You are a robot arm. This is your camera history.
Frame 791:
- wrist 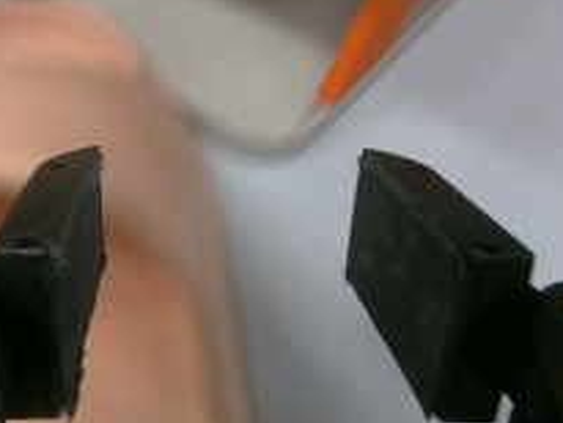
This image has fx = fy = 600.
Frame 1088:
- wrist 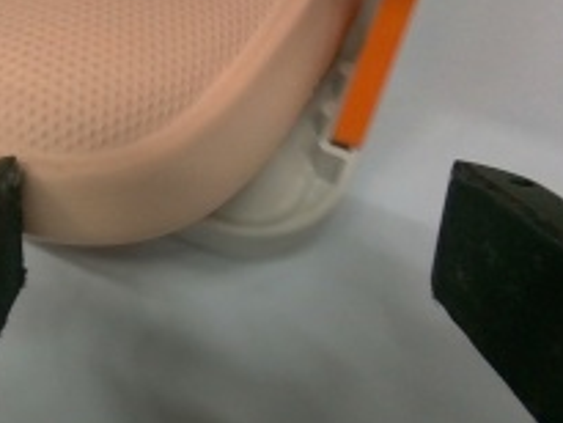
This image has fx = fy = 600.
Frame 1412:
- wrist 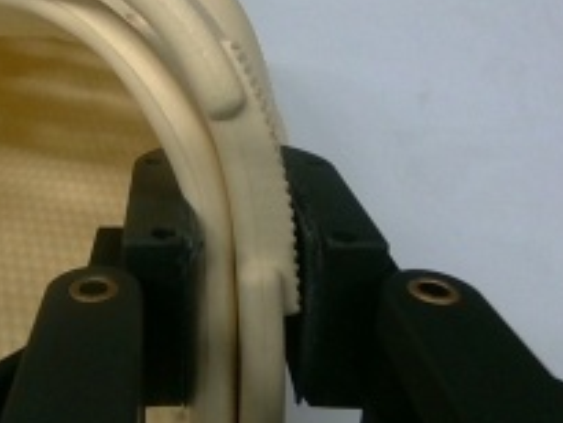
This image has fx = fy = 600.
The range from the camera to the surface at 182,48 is 7.8 centimeters.
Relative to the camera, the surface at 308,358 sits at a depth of 8.1 centimeters.
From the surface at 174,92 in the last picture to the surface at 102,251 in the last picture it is 2.5 centimeters.
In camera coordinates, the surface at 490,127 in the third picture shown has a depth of 26.1 centimeters.
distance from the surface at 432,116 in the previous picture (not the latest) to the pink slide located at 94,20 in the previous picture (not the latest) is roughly 9.3 centimeters
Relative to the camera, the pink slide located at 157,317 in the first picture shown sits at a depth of 17.1 centimeters.
